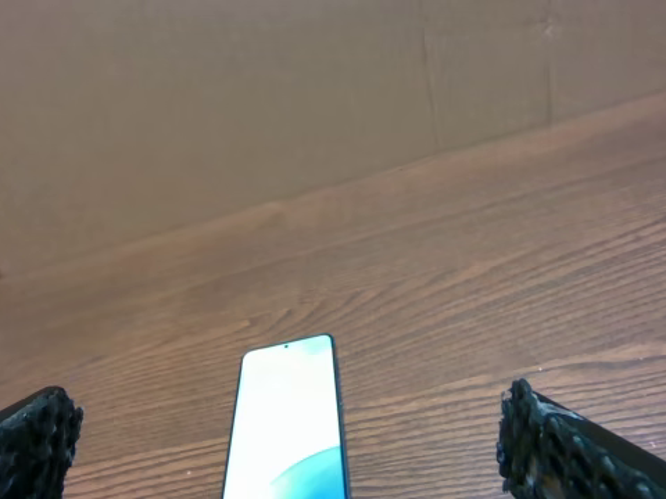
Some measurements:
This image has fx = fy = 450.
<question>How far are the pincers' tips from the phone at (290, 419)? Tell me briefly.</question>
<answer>Right now, the phone at (290, 419) is 0.215 metres from the gripper tips.</answer>
